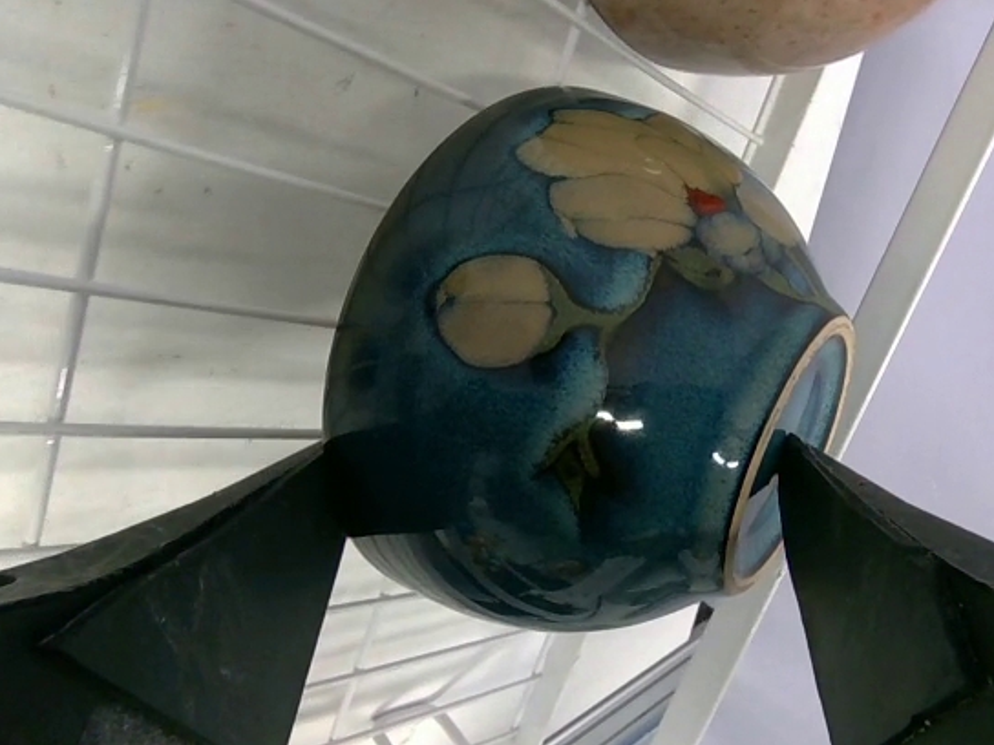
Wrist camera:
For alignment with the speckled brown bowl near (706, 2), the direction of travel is right.
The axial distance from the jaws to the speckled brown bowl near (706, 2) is 6.7 cm.
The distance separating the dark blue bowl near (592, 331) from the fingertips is 4.7 cm.
